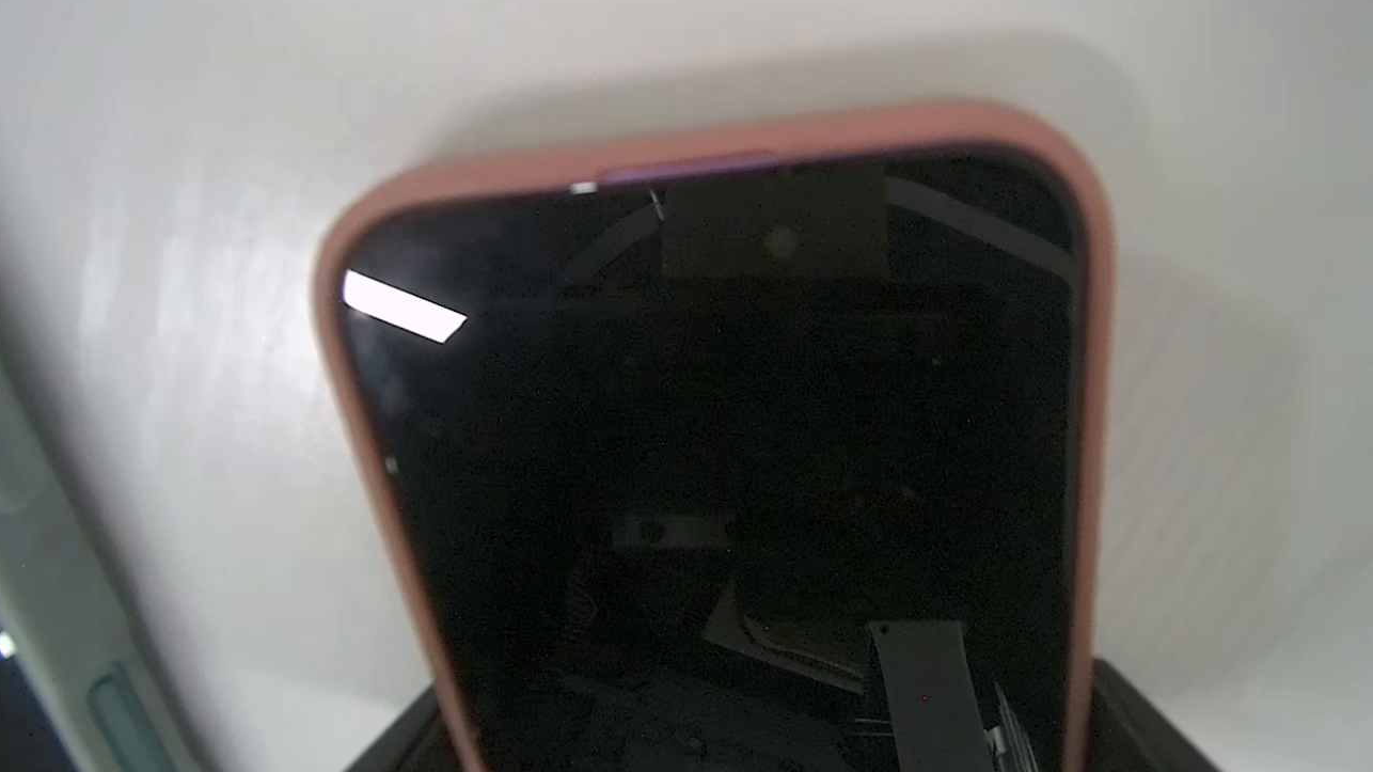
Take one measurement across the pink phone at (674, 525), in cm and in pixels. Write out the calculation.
Real size: about 7.7 cm
Edges: (381, 525), (1095, 525)
Size in pixels = 1095 - 381 = 714 px
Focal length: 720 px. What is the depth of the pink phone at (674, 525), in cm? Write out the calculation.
Depth = focal length * real size / size in pixels = 720 * 7.7 / 714 = 7.8 cm
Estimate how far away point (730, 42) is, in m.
0.068
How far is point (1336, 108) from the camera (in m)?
0.073
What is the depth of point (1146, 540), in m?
0.090
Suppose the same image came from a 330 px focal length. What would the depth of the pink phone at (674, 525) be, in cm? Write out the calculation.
Depth = focal length * real size / size in pixels = 330 * 7.7 / 714 = 3.6 cm
